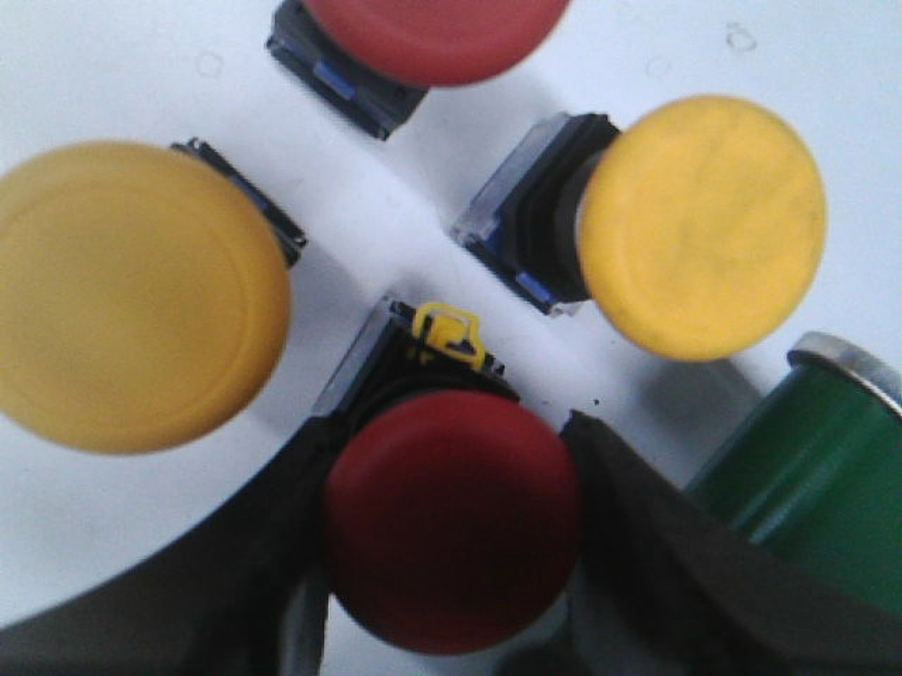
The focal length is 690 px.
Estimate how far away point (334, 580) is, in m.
0.099
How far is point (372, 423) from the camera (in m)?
0.103
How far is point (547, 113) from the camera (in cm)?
16.6
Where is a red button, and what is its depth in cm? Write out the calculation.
Pixel: (453, 496)
Edge pixels: (326, 522), (578, 522)
Span in the image = 578 - 326 = 252 px
True span ≈ 3.7 cm
Distance from the camera = focal length * true span / span in the image = 690 * 3.7 / 252 = 10.1 cm
